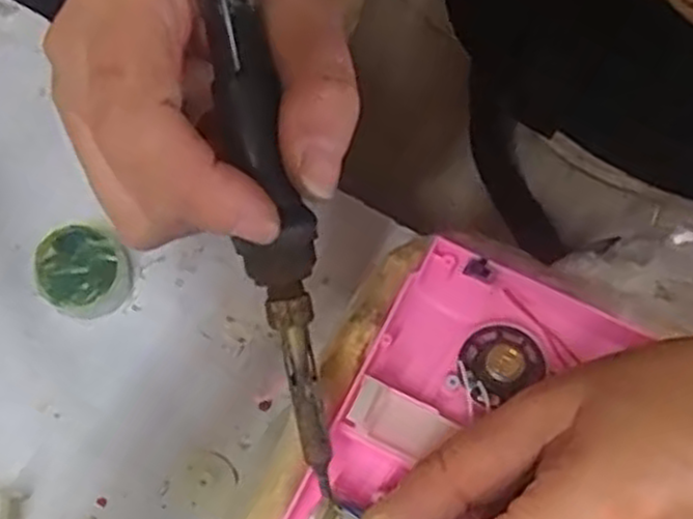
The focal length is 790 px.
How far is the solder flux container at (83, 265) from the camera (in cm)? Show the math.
Edges: (32, 271), (134, 271)
Physical size ≈ 3.8 cm
Size in the image = 134 − 32 = 102 px
Distance = focal length × physical size ÷ size in the image = 790 × 3.8 ÷ 102 = 29.4 cm
